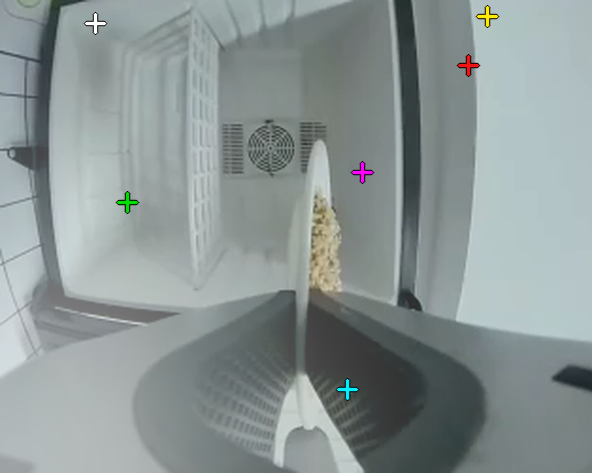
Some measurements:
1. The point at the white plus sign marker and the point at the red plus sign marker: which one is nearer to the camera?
point at the white plus sign marker
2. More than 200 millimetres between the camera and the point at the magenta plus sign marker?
yep
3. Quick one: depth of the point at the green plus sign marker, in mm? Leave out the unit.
442
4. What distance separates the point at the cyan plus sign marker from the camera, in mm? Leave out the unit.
94
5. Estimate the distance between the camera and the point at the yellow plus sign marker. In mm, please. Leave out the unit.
389
